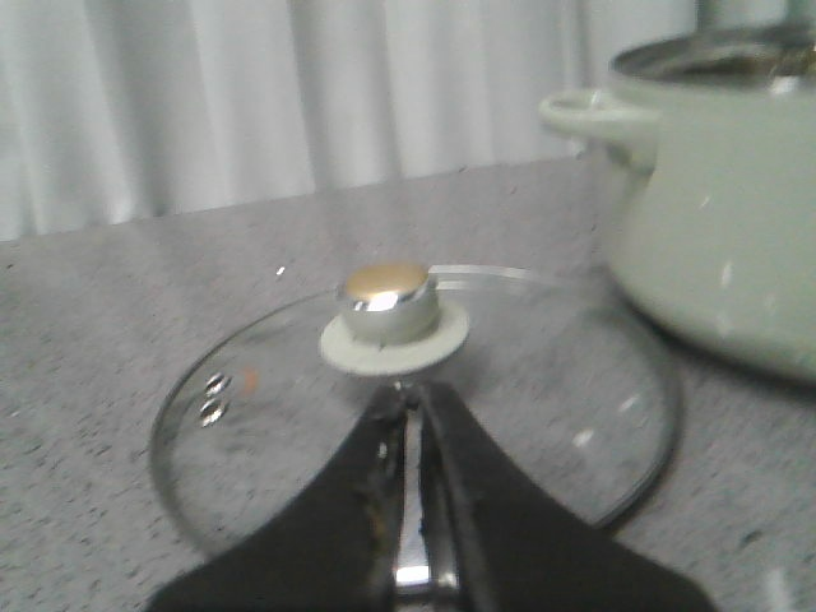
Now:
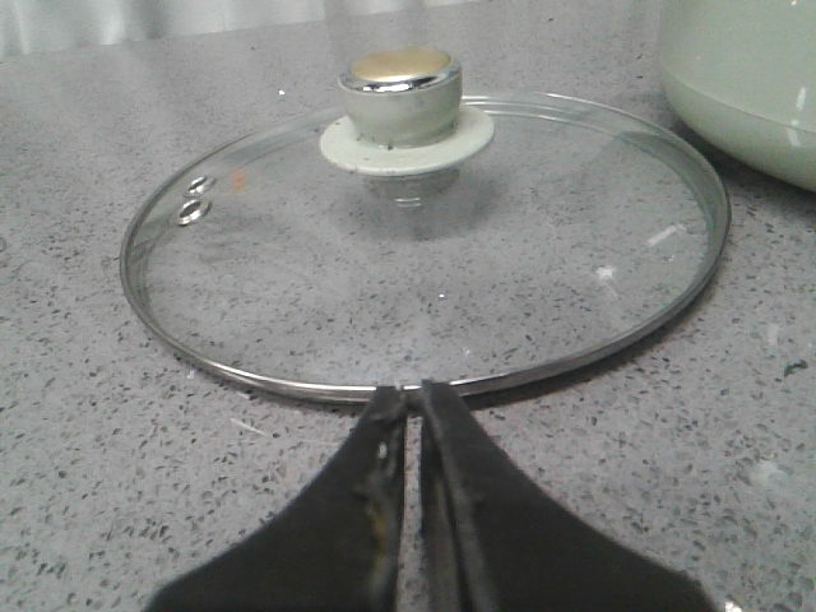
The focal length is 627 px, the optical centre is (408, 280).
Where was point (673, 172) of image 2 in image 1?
[631, 345]
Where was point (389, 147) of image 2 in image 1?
[381, 346]
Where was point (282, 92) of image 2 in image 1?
[281, 270]
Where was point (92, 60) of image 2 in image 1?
[104, 241]
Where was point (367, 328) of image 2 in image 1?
hidden
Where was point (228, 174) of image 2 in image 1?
[239, 357]
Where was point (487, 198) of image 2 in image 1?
[472, 374]
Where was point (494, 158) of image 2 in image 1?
[475, 334]
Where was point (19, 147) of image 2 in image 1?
[43, 336]
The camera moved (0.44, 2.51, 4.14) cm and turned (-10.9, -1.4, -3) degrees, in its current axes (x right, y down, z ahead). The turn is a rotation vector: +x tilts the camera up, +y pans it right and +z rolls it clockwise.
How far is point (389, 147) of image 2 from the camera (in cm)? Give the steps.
Same point in image 1: (381, 346)
Lens distortion: small
Without the rotation = (381, 346) rotated by (10.9, 1.4, 3) degrees = (396, 225)
Disparity in y = 225 - 147 = 78 px
Pixels from centre = 225 - 280 = -55 px
Depth = (focal length * move down - pixels from centre * move ahead) / disparity = (627 * 2.51 - (-55) * 4.14) / 78 = (1573.77 - (-227.7)) / 78 = 1801.47 / 78 = 23.1 cm
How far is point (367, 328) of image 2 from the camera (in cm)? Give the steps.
Same point in image 1: hidden, so can't triangulate
Depth by eye ~ 21.2 cm
